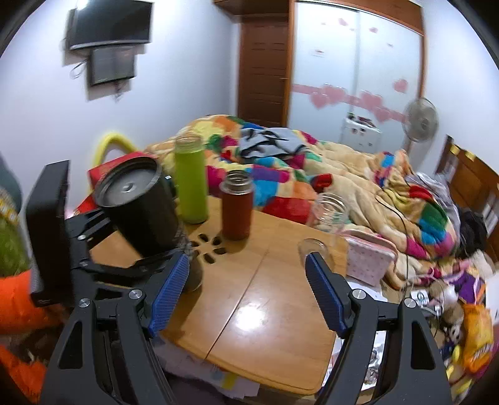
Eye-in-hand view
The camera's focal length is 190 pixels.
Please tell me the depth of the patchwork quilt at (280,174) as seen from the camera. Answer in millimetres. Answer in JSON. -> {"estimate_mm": 672}
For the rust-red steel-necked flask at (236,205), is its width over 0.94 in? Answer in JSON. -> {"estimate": true}
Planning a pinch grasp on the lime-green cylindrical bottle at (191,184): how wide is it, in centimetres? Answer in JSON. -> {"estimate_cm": 6.3}
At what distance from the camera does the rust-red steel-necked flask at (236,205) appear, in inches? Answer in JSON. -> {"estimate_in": 12.9}
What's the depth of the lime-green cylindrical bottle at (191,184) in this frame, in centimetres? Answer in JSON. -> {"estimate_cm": 35.3}
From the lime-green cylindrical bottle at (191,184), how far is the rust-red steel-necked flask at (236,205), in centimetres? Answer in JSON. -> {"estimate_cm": 9.9}
